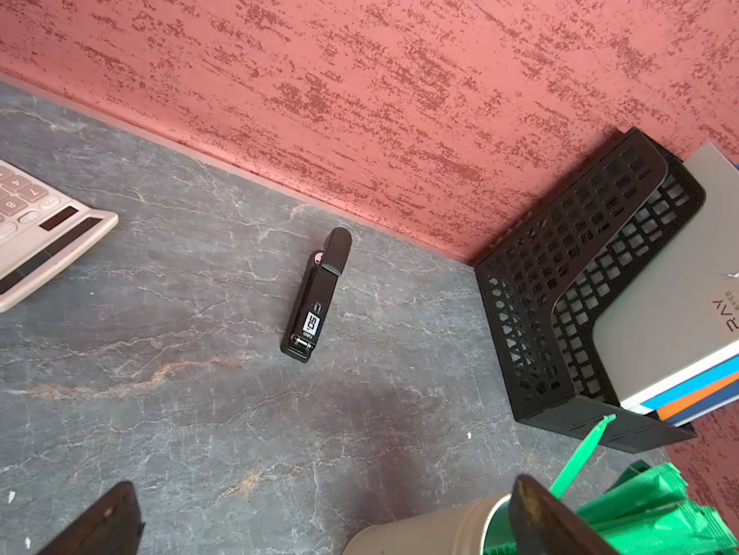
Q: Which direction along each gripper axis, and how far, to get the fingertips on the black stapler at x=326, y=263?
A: 0.3cm right / 7.6cm down / 31.2cm forward.
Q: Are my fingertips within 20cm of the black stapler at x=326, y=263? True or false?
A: False.
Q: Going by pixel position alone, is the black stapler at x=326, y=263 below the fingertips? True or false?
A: False.
